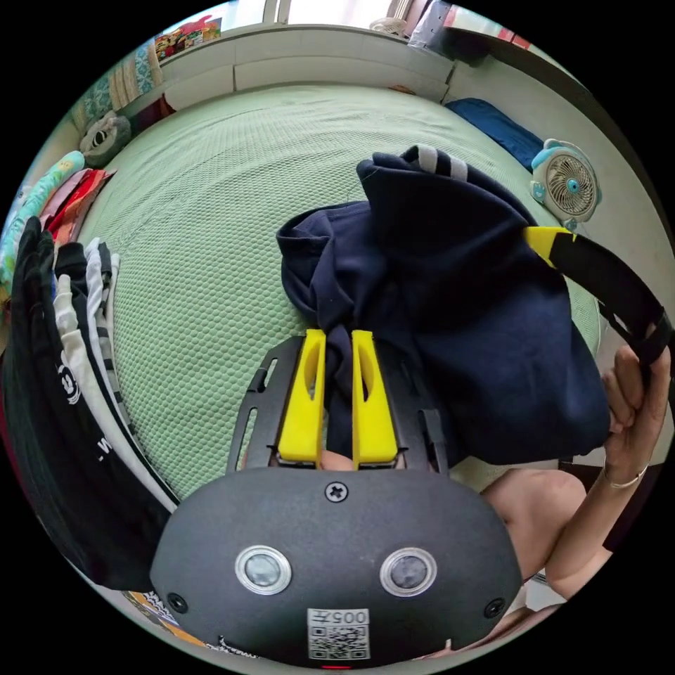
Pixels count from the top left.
what's the gap in depth from the surface at <238, 346> to the surface at <284, 180>
approximately 0.046 m
Guess how far the surface at <225, 343> is from the lens.
approximately 0.184 m
Estimate, in the real 3D scene, the distance from the surface at <247, 337> to the surface at <197, 280>.
approximately 0.098 m
Along the viewing direction, how far away is the surface at <247, 337>?
approximately 0.189 m
Need depth of the surface at <198, 482> from the camera.
approximately 0.157 m
How far is the surface at <197, 280> from where the picture was taken?
approximately 0.188 m
